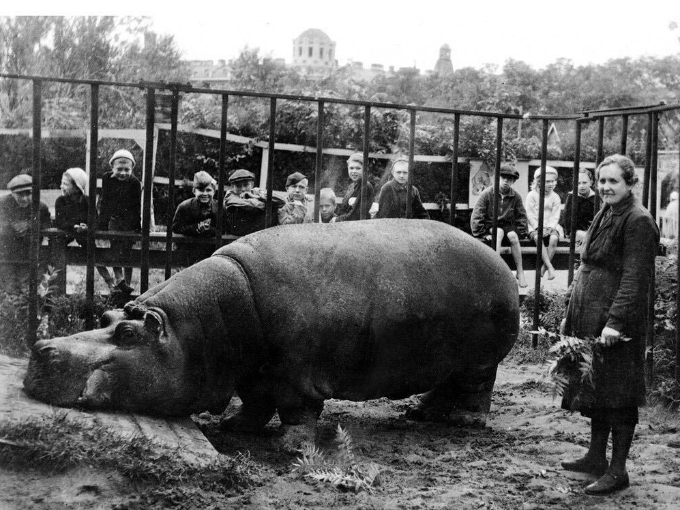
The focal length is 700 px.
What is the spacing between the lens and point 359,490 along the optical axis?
3972mm

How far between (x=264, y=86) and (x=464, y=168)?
2.77 meters

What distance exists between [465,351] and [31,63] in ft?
13.0

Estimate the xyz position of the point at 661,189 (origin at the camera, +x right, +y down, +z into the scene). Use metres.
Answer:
(3.35, -0.68, 7.30)

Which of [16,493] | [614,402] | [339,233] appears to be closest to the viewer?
[16,493]

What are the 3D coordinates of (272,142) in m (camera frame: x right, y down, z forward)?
(-0.54, -0.89, 5.60)

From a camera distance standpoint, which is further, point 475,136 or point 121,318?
point 475,136

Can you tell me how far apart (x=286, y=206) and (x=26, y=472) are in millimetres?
3372

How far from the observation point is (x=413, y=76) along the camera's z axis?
7.64 m

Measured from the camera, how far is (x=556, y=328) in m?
7.29

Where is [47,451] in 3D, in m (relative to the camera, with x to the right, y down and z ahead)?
(-1.47, 0.99, 3.53)

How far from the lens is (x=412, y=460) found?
457 centimetres

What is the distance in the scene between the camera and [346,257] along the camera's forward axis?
4.69 metres

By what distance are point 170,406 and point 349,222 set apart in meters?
1.77

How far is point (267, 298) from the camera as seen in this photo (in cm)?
444

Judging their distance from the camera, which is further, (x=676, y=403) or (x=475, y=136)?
(x=475, y=136)

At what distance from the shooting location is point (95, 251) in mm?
5506

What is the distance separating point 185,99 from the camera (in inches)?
351

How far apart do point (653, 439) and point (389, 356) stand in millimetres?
1900

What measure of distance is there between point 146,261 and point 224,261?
1.31m

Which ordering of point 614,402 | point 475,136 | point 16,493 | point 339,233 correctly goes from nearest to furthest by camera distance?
point 16,493 < point 614,402 < point 339,233 < point 475,136

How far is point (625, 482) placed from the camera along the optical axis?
3.98 m

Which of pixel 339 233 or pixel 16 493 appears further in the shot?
pixel 339 233
